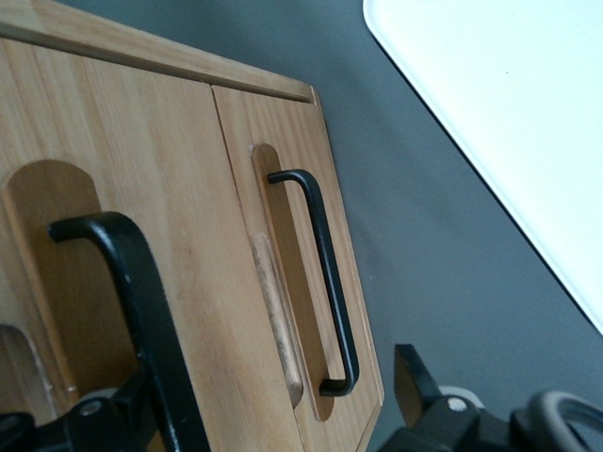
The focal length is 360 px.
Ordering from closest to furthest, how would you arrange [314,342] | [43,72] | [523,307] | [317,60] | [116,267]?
[116,267], [43,72], [314,342], [523,307], [317,60]

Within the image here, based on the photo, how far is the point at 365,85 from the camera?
1.116ft

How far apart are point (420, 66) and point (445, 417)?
29.9 centimetres

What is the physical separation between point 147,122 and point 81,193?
52 mm

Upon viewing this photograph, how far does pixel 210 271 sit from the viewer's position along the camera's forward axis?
19.4 centimetres

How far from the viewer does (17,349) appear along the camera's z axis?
11.5 centimetres

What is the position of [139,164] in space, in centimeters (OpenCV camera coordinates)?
(-7.6, -2.8, 16.5)

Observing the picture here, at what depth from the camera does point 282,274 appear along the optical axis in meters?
0.253

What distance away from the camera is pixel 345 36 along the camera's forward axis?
33.8cm

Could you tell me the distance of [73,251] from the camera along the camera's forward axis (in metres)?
0.129

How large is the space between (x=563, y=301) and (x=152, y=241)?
329mm

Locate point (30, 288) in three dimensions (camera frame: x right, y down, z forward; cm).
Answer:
(-9.1, 2.1, 11.8)

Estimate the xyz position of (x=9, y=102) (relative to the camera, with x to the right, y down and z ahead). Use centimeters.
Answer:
(-10.1, -4.2, 12.3)

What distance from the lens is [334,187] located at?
0.360 metres

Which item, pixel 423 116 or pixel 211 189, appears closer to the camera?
pixel 211 189

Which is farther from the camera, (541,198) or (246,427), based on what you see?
(541,198)

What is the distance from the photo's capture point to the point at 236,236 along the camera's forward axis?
0.218 meters

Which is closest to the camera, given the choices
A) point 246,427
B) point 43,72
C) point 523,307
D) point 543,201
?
point 43,72

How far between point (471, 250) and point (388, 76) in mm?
177

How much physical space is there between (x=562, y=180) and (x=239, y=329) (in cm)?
27.4

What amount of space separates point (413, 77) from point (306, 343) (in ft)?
0.794

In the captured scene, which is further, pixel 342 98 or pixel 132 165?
pixel 342 98

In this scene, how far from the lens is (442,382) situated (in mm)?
373
